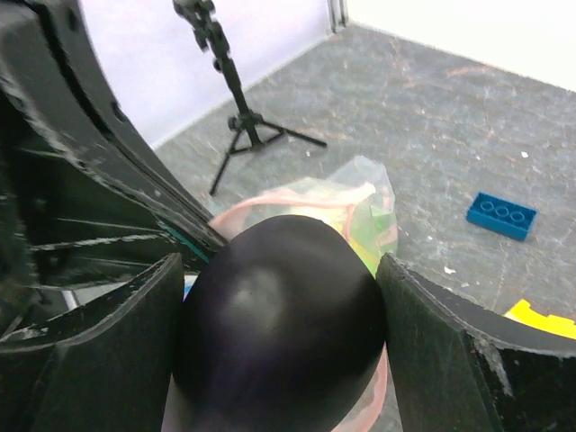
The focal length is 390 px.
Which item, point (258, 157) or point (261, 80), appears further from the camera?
point (261, 80)

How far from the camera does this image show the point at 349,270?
132 millimetres

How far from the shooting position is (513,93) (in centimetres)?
57.1

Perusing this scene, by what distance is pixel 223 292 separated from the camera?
0.395 feet

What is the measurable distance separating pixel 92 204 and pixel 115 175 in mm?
22

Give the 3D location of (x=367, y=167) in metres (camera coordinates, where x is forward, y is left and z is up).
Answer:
(0.535, -0.109, 0.066)

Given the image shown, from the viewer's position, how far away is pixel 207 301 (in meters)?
0.122

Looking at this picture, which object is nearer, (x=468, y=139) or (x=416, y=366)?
(x=416, y=366)

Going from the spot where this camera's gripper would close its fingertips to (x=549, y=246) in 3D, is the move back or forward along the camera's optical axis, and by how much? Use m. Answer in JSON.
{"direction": "forward", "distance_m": 0.263}

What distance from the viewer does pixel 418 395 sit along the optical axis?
103 mm

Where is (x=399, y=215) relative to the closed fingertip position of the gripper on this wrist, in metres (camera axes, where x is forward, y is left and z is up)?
(0.331, -0.139, 0.018)

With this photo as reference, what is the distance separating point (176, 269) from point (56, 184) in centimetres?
5.4

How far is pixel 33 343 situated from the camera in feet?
0.215

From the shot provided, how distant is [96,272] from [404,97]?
22.52 inches

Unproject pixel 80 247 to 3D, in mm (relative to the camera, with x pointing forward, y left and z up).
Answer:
(154, 83, -13)

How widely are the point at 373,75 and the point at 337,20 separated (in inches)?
10.47

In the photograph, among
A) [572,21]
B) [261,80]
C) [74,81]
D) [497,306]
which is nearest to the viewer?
[74,81]

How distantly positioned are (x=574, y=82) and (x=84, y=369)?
695 millimetres

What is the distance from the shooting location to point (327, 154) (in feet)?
1.892

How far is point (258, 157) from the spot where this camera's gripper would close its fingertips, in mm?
471

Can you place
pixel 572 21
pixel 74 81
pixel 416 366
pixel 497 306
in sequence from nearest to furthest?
pixel 416 366
pixel 74 81
pixel 497 306
pixel 572 21

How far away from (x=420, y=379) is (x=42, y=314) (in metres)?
0.461

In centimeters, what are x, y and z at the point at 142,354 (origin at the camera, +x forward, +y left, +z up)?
(10.1, 3.8, -3.6)

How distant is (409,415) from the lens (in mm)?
110

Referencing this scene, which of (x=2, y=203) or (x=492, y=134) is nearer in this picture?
(x=2, y=203)

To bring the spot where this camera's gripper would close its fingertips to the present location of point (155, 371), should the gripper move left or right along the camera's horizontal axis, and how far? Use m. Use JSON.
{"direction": "left", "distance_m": 0.036}

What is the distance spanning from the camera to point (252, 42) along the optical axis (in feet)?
2.576
